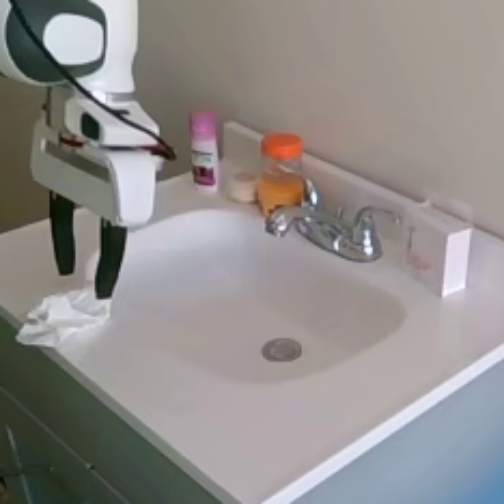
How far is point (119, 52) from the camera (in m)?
0.851
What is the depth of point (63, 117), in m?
0.857
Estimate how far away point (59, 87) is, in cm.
85.0
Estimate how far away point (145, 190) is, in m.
0.864
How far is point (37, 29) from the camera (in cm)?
74.7
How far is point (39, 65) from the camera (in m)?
0.765
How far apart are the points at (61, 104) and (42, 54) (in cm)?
9.8
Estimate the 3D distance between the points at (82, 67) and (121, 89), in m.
0.070
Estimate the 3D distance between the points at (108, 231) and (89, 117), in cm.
11.9
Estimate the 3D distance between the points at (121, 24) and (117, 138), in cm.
11.6
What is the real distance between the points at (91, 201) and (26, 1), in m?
0.211
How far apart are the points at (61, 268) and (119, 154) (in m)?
0.204
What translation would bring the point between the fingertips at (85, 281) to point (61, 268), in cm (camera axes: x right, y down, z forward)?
-3.3, -1.6, 1.7
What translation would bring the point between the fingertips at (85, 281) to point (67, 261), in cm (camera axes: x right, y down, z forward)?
-2.7, -2.4, 2.0
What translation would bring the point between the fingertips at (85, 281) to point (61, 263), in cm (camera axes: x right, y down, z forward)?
-3.2, -2.1, 1.5
